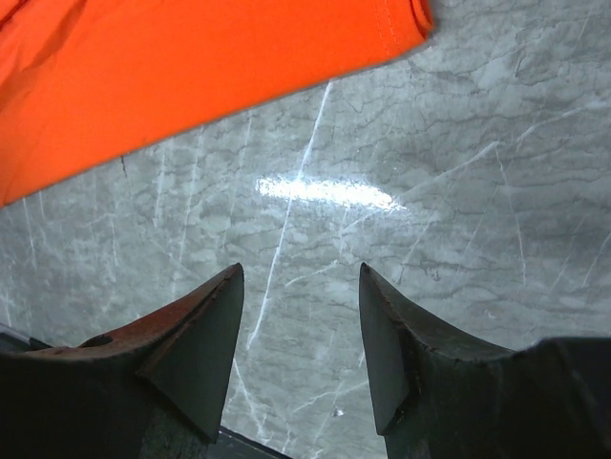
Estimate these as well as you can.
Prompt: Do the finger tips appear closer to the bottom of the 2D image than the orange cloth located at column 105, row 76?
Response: Yes.

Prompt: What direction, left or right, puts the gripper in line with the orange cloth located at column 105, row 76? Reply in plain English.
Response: To reach the orange cloth located at column 105, row 76, the hand has to go left.

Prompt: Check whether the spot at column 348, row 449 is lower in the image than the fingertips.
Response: Yes.

